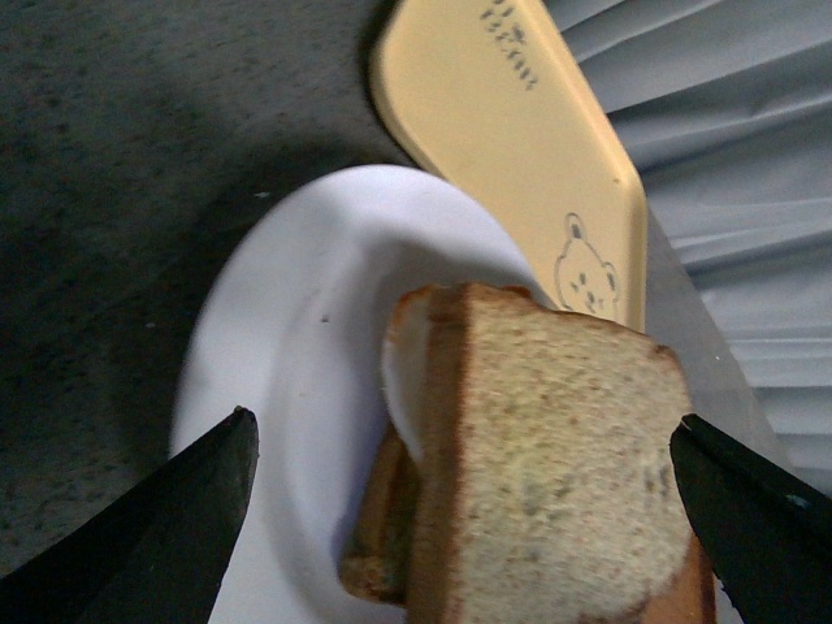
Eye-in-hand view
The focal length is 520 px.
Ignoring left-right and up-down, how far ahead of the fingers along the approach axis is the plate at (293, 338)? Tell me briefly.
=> Roughly 60 mm ahead of the tips.
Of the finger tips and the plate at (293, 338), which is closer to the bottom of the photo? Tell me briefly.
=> The finger tips are nearer the bottom of the photo than the plate at (293, 338).
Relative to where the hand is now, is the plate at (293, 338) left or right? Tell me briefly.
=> Easy: left.
